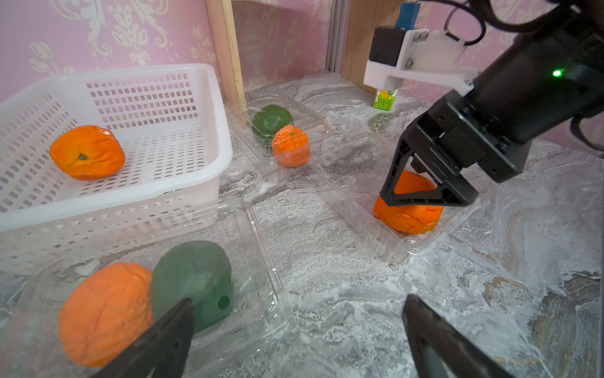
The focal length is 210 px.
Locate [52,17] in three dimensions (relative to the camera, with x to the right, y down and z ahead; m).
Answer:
(-0.400, -0.254, 0.341)

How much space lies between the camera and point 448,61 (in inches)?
6.59

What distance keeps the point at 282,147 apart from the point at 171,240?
18.9 centimetres

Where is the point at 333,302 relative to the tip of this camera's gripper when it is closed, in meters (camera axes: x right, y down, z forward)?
(0.034, 0.059, 0.116)

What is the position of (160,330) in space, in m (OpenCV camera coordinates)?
(-0.049, 0.047, 0.074)

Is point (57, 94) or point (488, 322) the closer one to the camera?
point (488, 322)

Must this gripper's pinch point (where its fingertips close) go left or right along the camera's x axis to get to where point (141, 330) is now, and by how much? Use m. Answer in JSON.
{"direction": "left", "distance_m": 0.117}

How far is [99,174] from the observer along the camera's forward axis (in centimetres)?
29.8

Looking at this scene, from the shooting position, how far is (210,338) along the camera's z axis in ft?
0.616

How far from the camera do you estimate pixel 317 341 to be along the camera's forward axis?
0.187 m

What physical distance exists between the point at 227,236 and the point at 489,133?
10.49 inches

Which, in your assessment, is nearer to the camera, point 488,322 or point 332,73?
point 488,322

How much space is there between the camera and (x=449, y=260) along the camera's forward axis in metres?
0.244

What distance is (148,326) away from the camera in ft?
0.523

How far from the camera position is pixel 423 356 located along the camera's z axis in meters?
0.082

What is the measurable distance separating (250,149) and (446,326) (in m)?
0.373

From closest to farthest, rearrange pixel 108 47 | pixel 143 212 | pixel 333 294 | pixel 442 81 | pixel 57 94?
pixel 442 81 → pixel 143 212 → pixel 333 294 → pixel 57 94 → pixel 108 47

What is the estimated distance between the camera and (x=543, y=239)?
26.6 cm

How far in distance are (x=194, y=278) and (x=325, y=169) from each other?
25.4 cm

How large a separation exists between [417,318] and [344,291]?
0.145 m

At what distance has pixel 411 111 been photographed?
0.525 meters

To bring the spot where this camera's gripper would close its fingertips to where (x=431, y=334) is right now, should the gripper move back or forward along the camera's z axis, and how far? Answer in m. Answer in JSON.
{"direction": "back", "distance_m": 0.019}

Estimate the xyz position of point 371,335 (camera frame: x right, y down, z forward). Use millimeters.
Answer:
(65, 127, 192)

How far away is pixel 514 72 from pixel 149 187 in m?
0.263

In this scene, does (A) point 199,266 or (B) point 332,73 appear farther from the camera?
(B) point 332,73

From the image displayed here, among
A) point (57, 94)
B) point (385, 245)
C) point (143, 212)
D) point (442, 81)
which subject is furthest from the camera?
point (57, 94)

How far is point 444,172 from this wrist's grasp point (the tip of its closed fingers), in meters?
0.130
